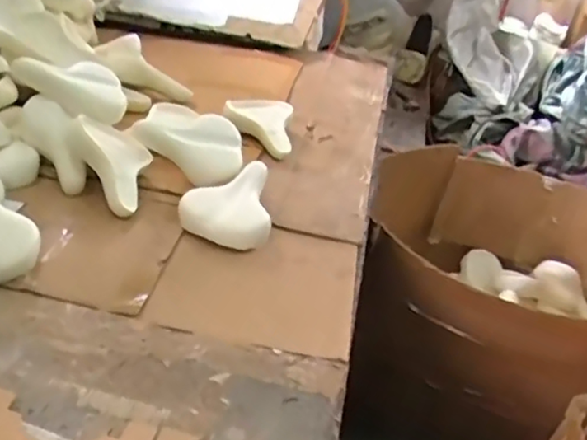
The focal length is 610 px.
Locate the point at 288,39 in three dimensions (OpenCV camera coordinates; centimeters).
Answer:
(-2.1, -70.1, 238.7)

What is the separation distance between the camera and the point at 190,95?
6.180 feet

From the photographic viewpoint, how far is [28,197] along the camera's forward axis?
4.370 ft

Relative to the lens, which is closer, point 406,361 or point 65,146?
point 65,146

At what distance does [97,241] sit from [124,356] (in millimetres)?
342

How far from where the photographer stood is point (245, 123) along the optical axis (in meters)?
1.67

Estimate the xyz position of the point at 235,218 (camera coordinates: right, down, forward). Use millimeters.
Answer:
(-122, -3, 1284)

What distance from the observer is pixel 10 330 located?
962mm

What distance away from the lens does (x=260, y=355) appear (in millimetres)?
1007

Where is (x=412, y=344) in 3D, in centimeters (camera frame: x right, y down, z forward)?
(29.4, 30.9, 153.4)

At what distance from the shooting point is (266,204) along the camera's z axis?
137.9 cm

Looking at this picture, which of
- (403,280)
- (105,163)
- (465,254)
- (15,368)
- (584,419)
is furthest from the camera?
(465,254)

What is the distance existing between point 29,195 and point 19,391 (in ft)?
1.99

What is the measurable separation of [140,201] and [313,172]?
50.2cm

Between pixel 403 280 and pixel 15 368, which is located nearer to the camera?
pixel 15 368

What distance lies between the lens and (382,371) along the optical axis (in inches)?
63.14

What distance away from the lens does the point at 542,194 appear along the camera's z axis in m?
2.07

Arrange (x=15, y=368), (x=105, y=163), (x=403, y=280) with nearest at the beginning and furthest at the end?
(x=15, y=368), (x=105, y=163), (x=403, y=280)

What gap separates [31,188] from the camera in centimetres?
135.1

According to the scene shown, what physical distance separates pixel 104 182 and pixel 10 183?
22.6cm

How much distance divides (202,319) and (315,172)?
63.0 centimetres

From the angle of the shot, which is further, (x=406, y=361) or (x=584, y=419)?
(x=406, y=361)

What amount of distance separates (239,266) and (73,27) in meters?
1.20
